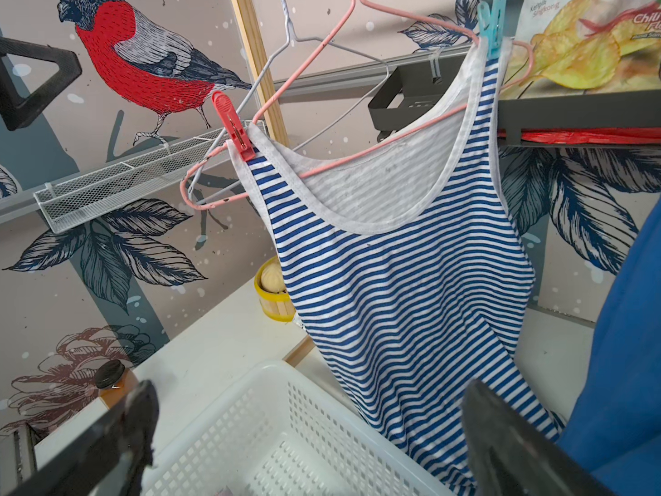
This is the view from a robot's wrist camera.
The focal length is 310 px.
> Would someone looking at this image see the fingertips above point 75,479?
Yes.
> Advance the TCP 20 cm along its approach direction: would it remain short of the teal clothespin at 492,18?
yes
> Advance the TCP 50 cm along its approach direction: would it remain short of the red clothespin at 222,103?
no
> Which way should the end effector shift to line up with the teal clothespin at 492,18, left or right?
Right for the teal clothespin at 492,18.
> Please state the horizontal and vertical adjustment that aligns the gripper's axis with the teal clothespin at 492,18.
It's 18.6 cm right and 12.1 cm up.
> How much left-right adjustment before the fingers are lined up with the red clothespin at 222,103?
Something like 6.7 cm left.
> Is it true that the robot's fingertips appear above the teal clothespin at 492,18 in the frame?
No.
